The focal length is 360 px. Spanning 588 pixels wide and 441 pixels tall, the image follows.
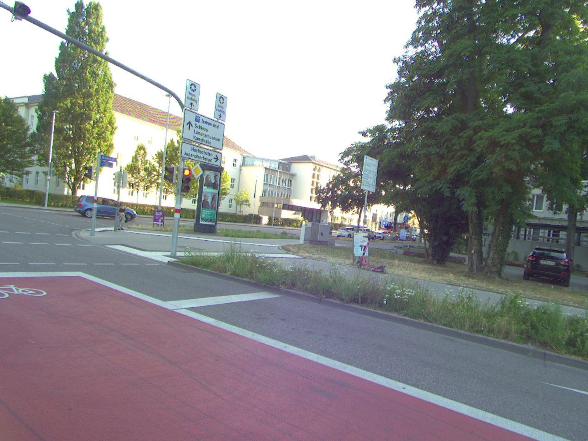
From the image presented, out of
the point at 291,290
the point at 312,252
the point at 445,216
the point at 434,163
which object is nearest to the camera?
the point at 291,290

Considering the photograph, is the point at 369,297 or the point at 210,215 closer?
the point at 369,297

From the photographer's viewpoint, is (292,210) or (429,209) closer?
(429,209)

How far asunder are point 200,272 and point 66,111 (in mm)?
35928

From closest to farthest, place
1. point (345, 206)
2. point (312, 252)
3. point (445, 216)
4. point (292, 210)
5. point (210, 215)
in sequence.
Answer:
point (312, 252)
point (445, 216)
point (210, 215)
point (345, 206)
point (292, 210)

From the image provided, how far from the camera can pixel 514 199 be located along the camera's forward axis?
534 inches

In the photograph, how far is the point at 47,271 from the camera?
25.8 feet

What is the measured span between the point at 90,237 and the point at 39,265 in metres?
8.45

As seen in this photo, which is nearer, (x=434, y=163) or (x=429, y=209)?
(x=434, y=163)

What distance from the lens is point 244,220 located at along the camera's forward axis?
54667 mm

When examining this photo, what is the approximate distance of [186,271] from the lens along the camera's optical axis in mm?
10407

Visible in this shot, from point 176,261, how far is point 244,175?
6605cm

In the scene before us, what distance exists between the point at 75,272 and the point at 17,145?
43398mm

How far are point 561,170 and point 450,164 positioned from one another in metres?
3.71

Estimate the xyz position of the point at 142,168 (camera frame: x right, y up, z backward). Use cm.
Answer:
(-1919, 632, -4692)

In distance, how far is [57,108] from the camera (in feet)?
124

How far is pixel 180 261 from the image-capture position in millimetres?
11104

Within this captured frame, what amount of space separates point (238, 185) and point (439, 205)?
201 feet

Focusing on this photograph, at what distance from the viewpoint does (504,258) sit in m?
15.0

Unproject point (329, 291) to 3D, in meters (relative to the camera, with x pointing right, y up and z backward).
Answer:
(0.82, -1.58, -8.32)

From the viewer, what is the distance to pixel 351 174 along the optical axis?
35.5m

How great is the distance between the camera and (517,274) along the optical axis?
66.1 ft

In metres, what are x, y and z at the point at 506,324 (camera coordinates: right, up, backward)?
(3.82, -1.80, -6.32)
